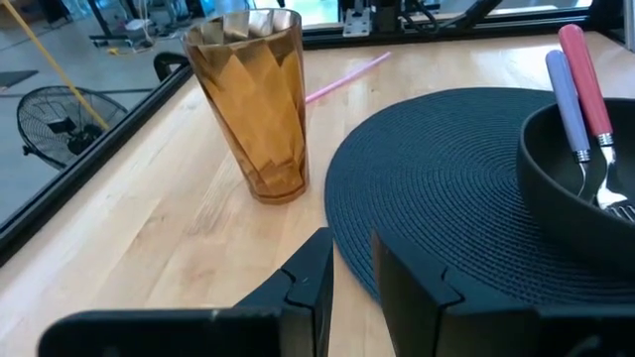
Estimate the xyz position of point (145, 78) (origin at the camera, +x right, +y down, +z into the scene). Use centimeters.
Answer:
(-163.7, -96.5, 298.5)

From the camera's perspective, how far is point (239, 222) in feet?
1.008

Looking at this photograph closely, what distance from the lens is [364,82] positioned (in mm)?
500

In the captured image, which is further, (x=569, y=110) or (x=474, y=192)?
(x=474, y=192)

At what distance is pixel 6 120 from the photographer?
2600mm

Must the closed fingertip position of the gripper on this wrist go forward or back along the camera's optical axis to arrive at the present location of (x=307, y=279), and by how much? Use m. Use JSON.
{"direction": "back", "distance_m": 0.040}

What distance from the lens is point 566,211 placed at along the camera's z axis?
19.1 centimetres

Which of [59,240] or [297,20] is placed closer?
[297,20]

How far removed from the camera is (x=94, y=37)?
4012 mm

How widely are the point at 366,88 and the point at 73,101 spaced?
59.60 inches

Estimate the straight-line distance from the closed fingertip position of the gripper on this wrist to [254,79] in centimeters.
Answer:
16.2

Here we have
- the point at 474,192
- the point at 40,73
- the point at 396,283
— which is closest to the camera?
the point at 396,283

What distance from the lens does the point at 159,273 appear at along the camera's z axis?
0.273 m

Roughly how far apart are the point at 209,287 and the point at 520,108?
15.91 inches

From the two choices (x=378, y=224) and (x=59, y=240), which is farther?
(x=59, y=240)

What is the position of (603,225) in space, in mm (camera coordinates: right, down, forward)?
(157, 24, 175)

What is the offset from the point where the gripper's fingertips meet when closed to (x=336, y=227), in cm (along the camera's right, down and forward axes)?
(0.5, 2.2, 17.8)

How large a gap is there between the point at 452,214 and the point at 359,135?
6.03 inches

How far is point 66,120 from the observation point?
1436 millimetres

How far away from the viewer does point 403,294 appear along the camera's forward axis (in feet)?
0.252

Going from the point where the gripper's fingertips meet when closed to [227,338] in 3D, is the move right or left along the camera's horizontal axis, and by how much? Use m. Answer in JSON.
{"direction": "left", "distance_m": 0.020}

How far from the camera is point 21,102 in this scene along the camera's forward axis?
4.600 feet

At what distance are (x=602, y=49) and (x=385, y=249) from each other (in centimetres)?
63.5

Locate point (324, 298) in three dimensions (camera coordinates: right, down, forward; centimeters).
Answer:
(0.1, 2.7, 7.4)

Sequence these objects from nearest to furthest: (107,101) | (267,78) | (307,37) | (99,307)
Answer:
(267,78) → (99,307) → (307,37) → (107,101)

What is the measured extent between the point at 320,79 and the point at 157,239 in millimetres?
353

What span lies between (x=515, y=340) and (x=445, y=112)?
0.405 m
